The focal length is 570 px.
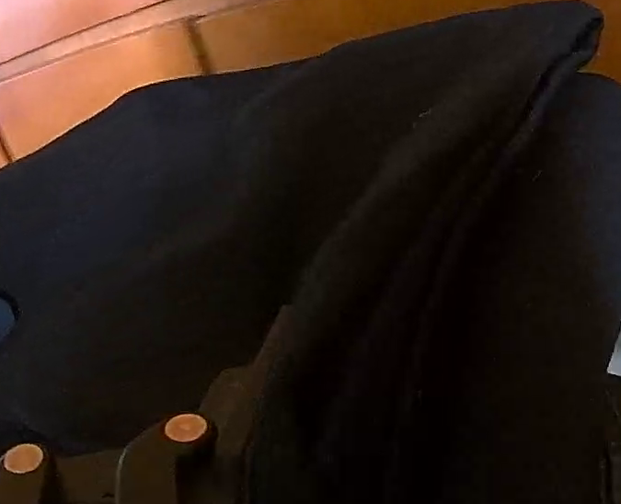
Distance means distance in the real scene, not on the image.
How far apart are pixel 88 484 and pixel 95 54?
1.470 ft

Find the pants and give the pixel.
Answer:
(447, 226)

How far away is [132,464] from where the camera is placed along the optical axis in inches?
2.88

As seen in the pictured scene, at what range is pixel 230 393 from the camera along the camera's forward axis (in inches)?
3.58

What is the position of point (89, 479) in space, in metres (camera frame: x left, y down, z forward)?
(0.035, 0.036, 0.078)

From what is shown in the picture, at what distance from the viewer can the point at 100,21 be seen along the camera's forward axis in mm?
422

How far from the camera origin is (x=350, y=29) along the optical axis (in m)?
0.351

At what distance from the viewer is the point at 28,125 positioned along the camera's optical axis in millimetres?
538

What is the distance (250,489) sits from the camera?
7.4 centimetres

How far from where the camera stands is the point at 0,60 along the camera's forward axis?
19.57 inches

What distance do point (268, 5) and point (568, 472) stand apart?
14.08 inches

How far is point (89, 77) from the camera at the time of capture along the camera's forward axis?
0.464 metres

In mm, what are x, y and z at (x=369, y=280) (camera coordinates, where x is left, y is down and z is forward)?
(-11, 5, 108)

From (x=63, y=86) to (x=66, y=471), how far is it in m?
0.486
